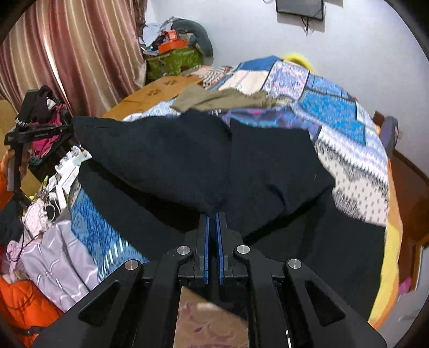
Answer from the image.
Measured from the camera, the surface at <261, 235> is 15 centimeters away.
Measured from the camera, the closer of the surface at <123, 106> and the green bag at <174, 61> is the surface at <123, 106>.
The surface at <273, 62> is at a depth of 61 centimeters.
